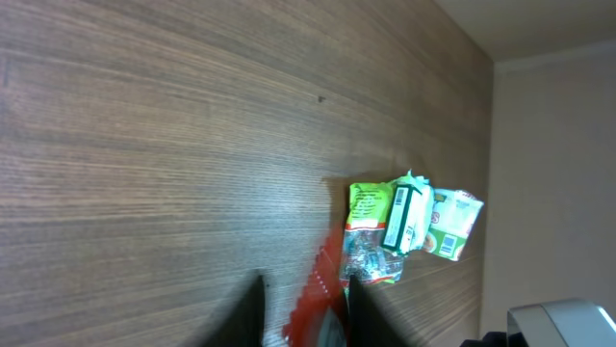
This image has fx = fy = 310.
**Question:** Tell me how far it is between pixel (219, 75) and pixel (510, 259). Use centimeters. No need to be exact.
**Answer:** Approximately 81 cm.

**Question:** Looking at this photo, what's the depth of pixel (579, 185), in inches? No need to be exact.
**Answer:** Close to 27 in.

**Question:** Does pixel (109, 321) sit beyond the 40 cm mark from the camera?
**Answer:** Nope

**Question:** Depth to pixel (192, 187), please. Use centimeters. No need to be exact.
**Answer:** Its depth is about 27 cm.

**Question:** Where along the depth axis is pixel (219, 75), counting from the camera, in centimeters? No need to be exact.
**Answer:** 29 cm.

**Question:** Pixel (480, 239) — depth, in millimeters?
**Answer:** That's 774 mm.

